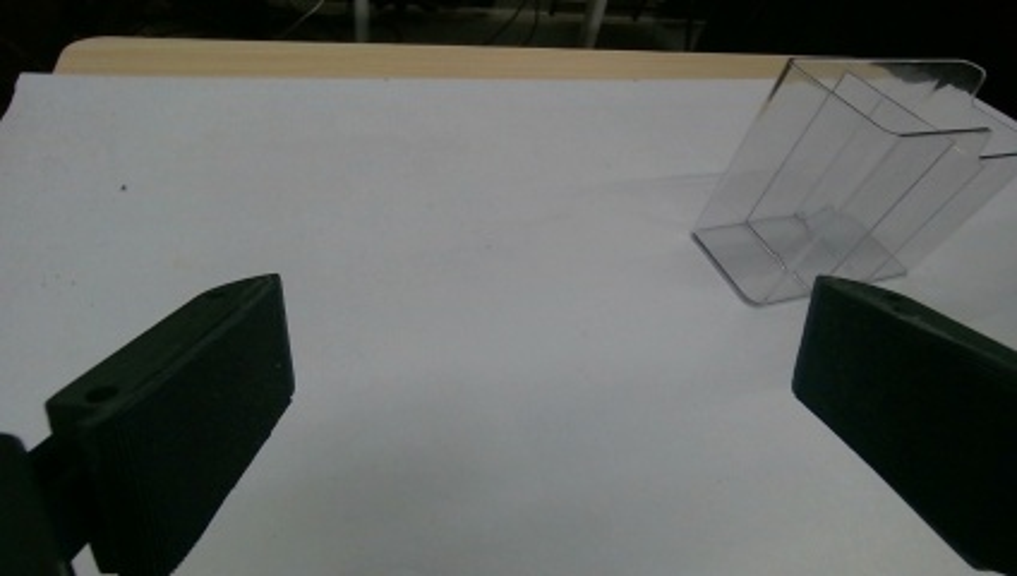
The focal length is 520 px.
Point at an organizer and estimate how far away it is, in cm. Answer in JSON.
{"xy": [874, 159], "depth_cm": 20.0}
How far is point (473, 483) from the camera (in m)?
0.183
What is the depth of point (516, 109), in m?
0.361
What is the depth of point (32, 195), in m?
0.236
